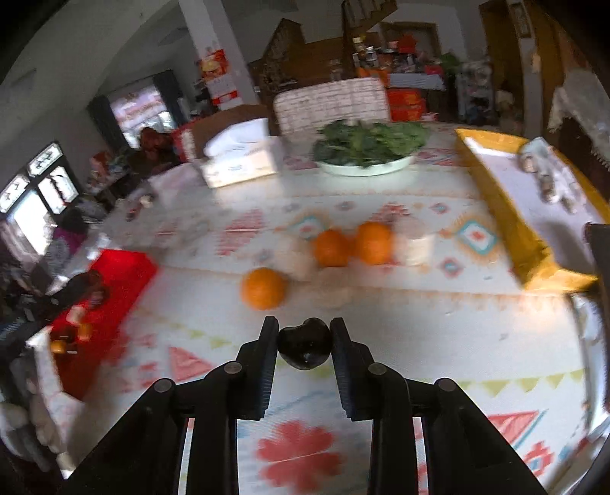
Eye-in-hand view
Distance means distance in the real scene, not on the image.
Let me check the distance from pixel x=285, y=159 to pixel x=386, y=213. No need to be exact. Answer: Approximately 28 centimetres
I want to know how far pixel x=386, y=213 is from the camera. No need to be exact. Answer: Approximately 24 centimetres
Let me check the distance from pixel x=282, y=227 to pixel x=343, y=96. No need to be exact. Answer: Approximately 69 centimetres
